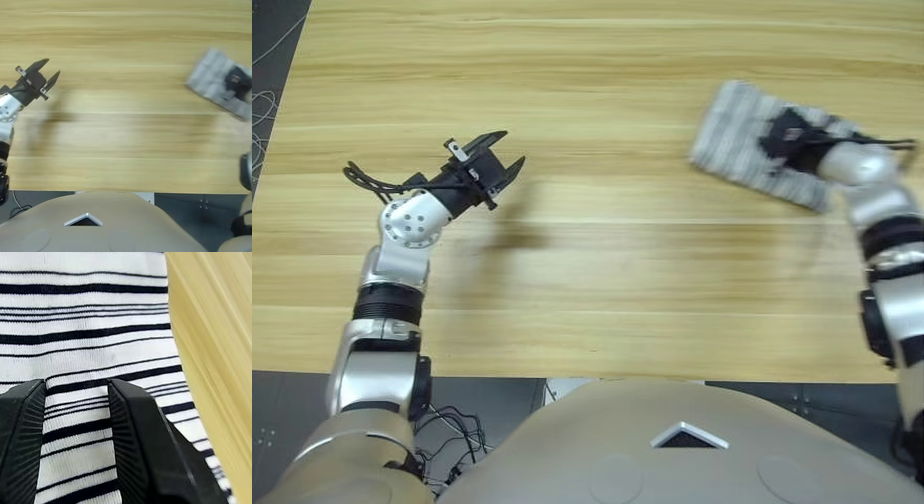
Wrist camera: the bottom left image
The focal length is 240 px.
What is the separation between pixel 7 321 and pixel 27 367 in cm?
2.2

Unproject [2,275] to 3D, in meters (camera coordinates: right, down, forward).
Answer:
(-0.055, -0.046, 0.100)

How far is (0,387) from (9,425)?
3.4cm

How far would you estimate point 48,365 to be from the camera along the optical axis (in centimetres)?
10.2

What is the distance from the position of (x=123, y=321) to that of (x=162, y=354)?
0.03 meters

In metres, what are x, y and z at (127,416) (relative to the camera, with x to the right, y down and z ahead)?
(0.000, 0.011, 0.070)

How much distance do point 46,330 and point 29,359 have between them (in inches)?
0.64

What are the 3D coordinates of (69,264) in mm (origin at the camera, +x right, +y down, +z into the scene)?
(-28, -57, 118)

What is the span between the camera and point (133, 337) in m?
0.13

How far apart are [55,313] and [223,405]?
5.28 inches

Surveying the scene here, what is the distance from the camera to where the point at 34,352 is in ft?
0.33

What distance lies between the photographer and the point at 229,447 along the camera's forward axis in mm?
174

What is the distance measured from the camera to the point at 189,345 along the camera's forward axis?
170 millimetres

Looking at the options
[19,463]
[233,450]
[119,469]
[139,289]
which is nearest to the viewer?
[19,463]

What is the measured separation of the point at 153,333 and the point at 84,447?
0.254 feet

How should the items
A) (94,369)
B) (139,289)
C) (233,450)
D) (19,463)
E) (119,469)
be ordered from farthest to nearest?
(233,450), (139,289), (94,369), (119,469), (19,463)

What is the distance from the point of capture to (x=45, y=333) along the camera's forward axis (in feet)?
0.34

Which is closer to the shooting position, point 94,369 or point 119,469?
point 119,469

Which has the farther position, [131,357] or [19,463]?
[131,357]

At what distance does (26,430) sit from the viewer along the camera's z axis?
6.9 centimetres

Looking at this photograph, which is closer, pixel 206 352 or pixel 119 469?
pixel 119 469

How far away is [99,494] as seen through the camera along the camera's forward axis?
9.9 centimetres

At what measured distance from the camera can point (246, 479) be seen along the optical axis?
18.1 centimetres
